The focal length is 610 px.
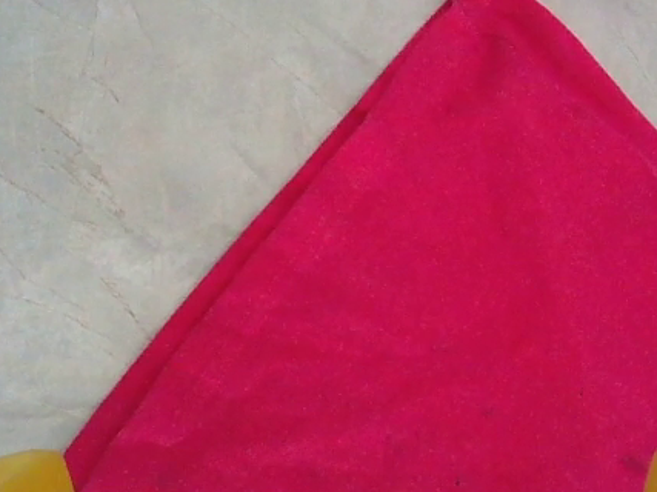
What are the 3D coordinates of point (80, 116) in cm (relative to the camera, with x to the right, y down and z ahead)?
(-9.9, -5.2, 24.5)

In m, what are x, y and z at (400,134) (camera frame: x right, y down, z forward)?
(0.035, -0.053, 0.290)

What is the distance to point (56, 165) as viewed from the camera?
0.777ft

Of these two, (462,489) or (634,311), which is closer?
(462,489)

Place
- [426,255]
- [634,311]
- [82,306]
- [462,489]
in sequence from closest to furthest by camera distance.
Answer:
[82,306], [462,489], [426,255], [634,311]

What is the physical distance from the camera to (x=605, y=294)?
1.000ft

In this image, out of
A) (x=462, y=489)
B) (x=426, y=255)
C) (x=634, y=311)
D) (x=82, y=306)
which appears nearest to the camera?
(x=82, y=306)

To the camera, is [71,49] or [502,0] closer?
[71,49]

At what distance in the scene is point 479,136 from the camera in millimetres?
305

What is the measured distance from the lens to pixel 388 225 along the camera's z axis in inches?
10.81

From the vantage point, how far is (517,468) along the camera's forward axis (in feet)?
0.858

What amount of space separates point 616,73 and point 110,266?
0.307 m

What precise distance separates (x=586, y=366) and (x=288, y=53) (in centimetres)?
20.8

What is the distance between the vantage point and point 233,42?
0.277 metres

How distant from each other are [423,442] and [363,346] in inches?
1.86

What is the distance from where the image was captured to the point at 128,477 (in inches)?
8.37

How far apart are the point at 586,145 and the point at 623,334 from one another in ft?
0.345

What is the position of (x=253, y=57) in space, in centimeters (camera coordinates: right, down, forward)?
(-3.4, -8.6, 27.8)

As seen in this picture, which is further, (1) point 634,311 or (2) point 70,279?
(1) point 634,311

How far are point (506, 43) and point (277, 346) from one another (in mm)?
211

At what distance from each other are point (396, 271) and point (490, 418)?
7.8cm

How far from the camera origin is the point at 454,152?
29.8cm

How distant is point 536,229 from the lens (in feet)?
0.989
